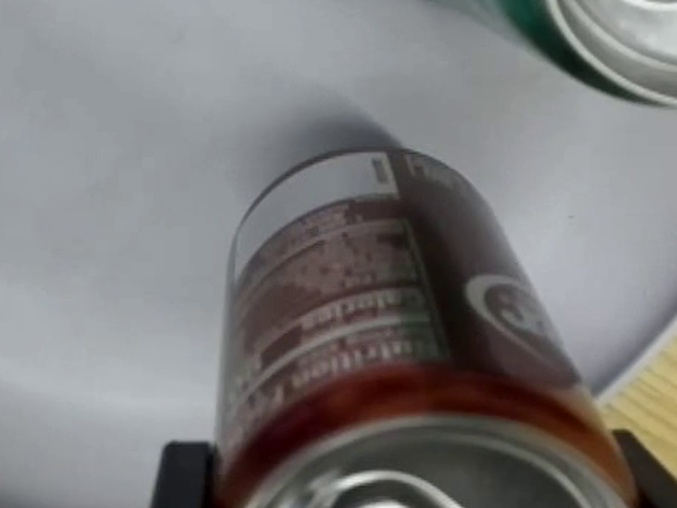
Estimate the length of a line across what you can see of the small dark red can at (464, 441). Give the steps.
True size ≈ 5.1 cm
Opposite edges: (218, 441), (614, 441)
Apparent size = 614 - 218 = 396 px
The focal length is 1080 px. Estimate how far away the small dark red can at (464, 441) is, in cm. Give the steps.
Distance = focal length · true size / apparent size = 1080 · 5.1 / 396 = 13.9 cm
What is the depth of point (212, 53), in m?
0.228
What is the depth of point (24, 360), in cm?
26.5
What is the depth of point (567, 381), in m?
0.143
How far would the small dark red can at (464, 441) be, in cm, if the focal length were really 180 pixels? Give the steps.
Distance = focal length · true size / apparent size = 180 · 5.1 / 396 = 2.3 cm
